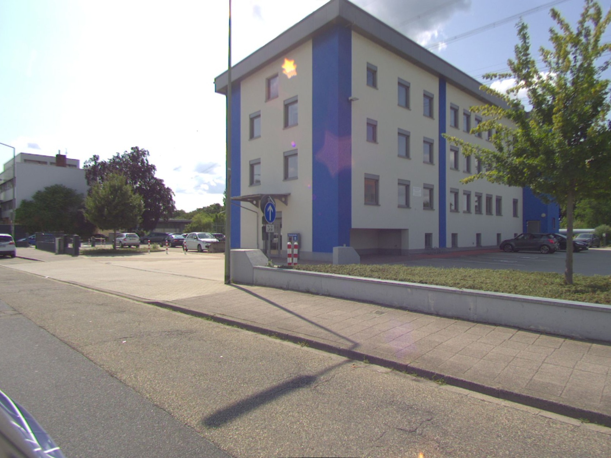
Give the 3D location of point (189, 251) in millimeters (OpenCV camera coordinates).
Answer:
(-8683, 1647, 29027)

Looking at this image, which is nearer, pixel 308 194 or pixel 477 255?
pixel 308 194

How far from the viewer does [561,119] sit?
5946 mm

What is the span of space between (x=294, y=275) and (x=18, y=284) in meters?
8.15

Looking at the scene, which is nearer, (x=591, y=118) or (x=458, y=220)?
(x=591, y=118)

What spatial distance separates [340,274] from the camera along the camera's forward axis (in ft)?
26.8

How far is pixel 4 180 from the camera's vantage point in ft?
225

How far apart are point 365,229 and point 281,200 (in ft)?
19.6

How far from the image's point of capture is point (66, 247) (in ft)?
89.4

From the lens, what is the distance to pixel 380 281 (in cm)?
734

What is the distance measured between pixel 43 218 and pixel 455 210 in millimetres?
60899

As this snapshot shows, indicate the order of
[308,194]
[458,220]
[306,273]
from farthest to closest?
[458,220]
[308,194]
[306,273]

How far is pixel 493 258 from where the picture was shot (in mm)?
20916

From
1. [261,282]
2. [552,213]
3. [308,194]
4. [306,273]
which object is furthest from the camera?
[552,213]

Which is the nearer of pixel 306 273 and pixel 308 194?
pixel 306 273

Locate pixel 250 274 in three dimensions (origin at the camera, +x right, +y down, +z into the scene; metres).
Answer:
(-1.50, 1.23, 10.62)

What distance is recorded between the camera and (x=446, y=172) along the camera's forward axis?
2649 centimetres

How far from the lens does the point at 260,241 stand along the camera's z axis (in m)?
24.5

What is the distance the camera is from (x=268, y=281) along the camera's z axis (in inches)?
395

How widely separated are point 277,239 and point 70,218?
5087 centimetres

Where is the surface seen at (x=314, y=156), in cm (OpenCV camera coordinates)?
(52, -381, 2062)

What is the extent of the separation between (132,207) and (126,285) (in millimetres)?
20296

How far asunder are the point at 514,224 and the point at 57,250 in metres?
37.6
